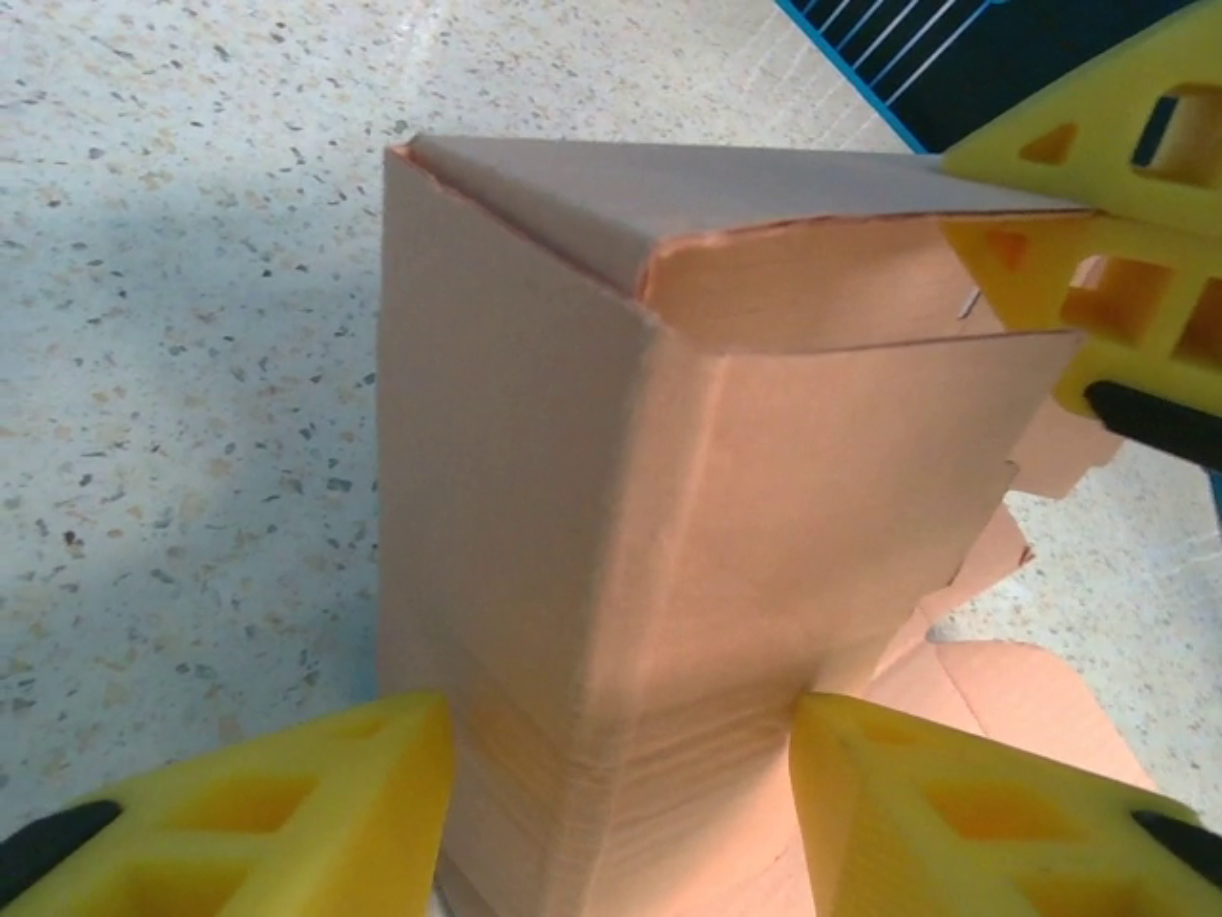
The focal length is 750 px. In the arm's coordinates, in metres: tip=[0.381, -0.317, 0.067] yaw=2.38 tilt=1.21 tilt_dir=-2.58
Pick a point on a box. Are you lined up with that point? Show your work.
Box: pixel (631, 478)
Spot straight below the gripper: (621, 730)
Error right in the image ≈ -0.025 m
Error up in the image ≈ 0.003 m
Image right, in the arm's axes = (cos(yaw), sin(yaw)) = (cos(2.38), sin(2.38)) = (-0.724, 0.690)
Image up, in the arm's axes = (-sin(yaw), cos(yaw)) = (-0.690, -0.724)
Move = error right × image right + error up × image up = -0.025 × (-0.724, 0.690) + 0.003 × (-0.690, -0.724) = (0.016, -0.019) m
New position = tip + move = (0.381, -0.317) + (0.016, -0.019) = (0.397, -0.336) m
Distance to move = √(0.016² + (-0.019)²) = 0.025 m
Lined up (within 0.02 m)? 0.025 ≥ 0.02, so no
